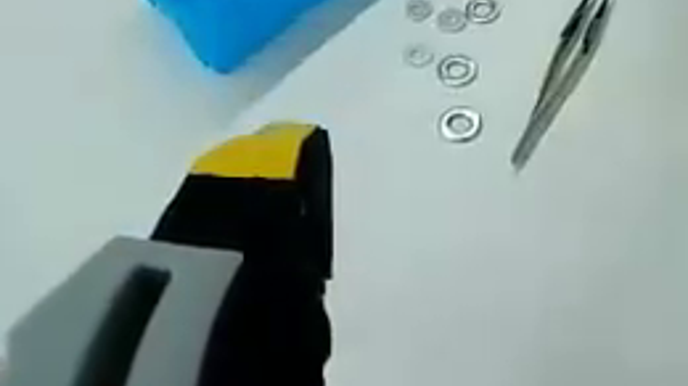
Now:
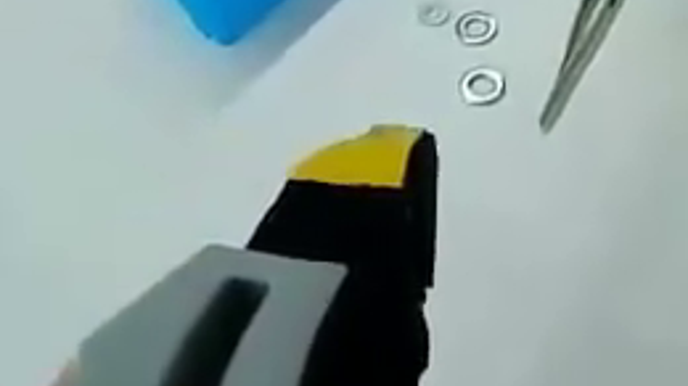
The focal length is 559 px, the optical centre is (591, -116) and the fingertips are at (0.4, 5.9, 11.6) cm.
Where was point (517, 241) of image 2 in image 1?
[491, 269]
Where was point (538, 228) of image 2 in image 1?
[509, 257]
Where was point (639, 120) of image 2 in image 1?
[607, 161]
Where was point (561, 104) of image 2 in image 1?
[532, 144]
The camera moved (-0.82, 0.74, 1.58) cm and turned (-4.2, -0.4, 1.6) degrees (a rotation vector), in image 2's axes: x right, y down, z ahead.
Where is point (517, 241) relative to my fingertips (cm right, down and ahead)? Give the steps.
Same point in image 1: (491, 269)
Lens distortion: too large to triangulate
Estimated depth: about 16.7 cm
Right of the camera: about -2.6 cm
Down from the camera: about 12.7 cm
Offset = (right, down, depth) - fingertips = (-2.6, 12.7, 16.7) - (0.4, 5.9, 11.6) = (-3.0, 6.8, 5.1) cm
Would the fingertips close on that exact spot? no
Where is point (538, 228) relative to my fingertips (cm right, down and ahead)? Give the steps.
Same point in image 1: (509, 257)
Lens distortion: too large to triangulate
Estimated depth: about 17.3 cm
Right of the camera: about -1.9 cm
Down from the camera: about 12.4 cm
Offset = (right, down, depth) - fingertips = (-1.9, 12.4, 17.3) - (0.4, 5.9, 11.6) = (-2.3, 6.5, 5.7) cm
Would the fingertips close on that exact spot? no
